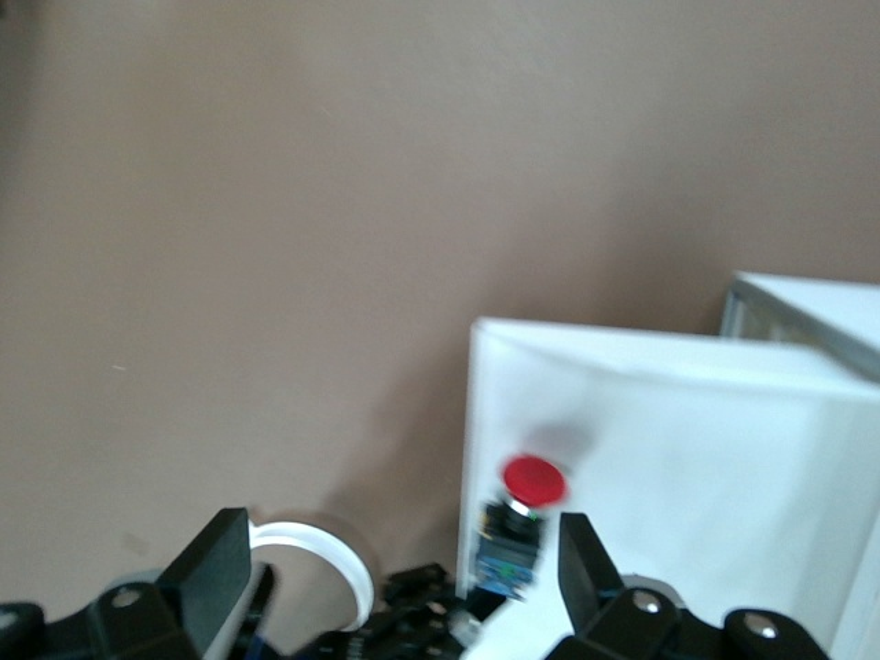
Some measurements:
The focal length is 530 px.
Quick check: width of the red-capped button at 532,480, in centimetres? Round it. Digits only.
3
